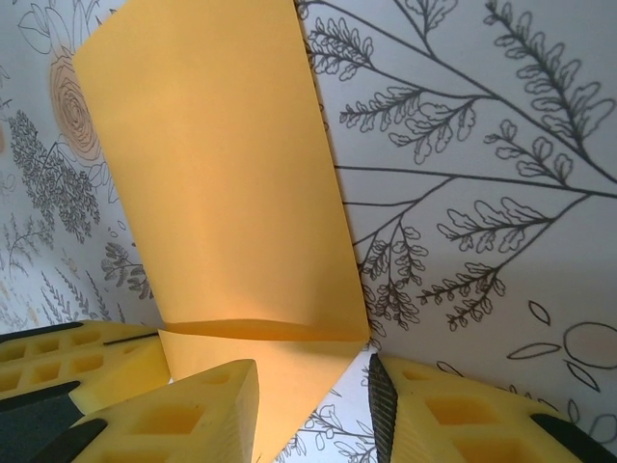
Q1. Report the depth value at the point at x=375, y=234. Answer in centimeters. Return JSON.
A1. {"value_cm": 8.2}

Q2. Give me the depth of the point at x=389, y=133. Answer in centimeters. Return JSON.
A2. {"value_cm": 7.3}

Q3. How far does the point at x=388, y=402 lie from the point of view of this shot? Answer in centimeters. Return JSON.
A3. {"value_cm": 7.6}

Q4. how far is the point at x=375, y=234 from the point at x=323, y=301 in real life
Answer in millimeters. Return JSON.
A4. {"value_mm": 24}

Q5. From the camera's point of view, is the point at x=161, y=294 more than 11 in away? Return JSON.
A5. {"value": false}

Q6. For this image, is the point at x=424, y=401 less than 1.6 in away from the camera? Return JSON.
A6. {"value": false}

